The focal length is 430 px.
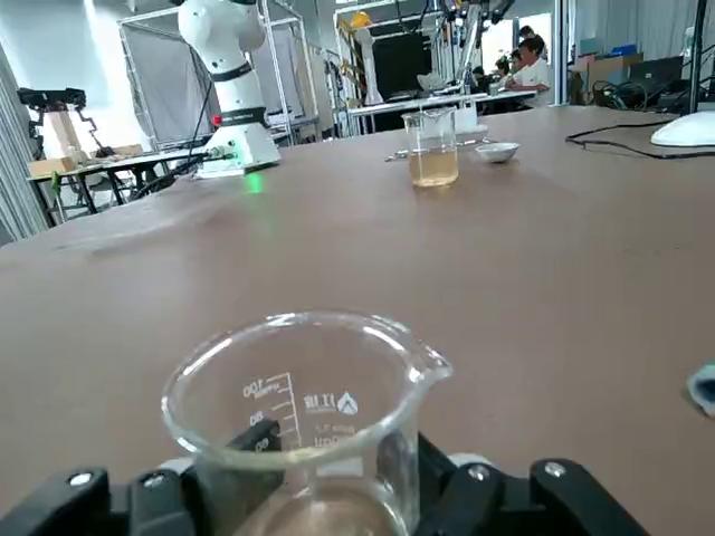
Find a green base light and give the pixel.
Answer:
(254, 180)

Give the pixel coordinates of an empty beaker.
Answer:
(293, 407)

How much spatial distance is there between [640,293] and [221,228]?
0.478m

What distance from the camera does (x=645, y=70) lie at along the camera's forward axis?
1.375 meters

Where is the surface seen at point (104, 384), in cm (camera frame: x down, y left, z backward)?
(6.6, 14.7, -24.8)

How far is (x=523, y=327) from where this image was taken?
0.240 metres

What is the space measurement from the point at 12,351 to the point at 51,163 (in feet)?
10.470

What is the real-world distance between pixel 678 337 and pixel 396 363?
6.72 inches

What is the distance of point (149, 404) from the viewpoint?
0.731ft

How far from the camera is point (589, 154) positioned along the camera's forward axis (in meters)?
0.673

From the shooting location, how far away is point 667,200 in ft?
1.335

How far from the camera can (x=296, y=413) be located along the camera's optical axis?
139 mm

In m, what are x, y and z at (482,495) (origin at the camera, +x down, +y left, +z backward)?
(0.048, -0.026, -0.091)

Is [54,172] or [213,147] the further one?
[54,172]

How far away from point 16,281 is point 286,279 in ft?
1.102

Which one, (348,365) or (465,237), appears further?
(465,237)

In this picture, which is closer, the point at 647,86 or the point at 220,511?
the point at 220,511

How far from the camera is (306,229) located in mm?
505

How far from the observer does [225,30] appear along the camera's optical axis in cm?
96.8
